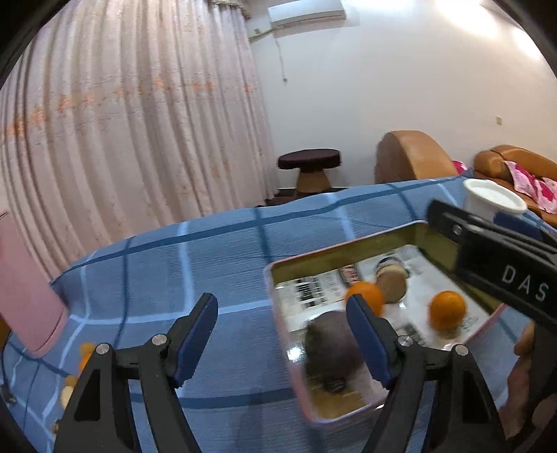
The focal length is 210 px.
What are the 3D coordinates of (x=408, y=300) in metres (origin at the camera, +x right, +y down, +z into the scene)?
(0.127, 0.061, 0.181)

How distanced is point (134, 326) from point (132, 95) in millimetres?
1238

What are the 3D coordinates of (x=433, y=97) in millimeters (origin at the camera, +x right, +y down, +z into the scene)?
(1601, -1485, 1418)

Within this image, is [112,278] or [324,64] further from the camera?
[324,64]

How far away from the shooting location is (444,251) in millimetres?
190

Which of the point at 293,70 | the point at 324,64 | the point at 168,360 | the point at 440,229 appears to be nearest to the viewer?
the point at 168,360

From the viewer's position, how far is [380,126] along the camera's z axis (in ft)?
6.156

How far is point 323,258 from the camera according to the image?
21.5cm

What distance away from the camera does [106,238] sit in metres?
0.764

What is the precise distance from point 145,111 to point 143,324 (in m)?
1.240

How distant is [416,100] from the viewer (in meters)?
1.538

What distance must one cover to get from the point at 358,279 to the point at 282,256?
0.301 ft

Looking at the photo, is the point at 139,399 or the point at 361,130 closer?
the point at 139,399

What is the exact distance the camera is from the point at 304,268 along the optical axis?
0.709 ft

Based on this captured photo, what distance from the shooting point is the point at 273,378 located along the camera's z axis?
0.477 ft

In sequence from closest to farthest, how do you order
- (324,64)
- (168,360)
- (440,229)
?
(168,360) < (440,229) < (324,64)

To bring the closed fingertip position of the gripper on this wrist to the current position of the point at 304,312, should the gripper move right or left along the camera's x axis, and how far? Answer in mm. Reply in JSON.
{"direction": "right", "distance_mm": 23}

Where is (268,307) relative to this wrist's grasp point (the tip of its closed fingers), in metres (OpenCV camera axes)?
(-0.013, 0.035, 0.086)

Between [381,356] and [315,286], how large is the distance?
0.150 metres

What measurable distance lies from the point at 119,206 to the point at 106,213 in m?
0.089

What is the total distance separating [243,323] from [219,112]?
178.7cm

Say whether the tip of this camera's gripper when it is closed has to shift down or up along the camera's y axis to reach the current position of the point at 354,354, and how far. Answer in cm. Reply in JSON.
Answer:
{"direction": "down", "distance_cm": 3.6}

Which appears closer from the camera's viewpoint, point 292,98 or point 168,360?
point 168,360

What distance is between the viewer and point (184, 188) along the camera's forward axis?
1.198 m

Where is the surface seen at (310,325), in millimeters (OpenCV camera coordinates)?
(21, 60, 140)

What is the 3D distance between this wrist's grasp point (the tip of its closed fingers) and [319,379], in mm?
76

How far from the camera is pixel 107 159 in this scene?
75.8 centimetres
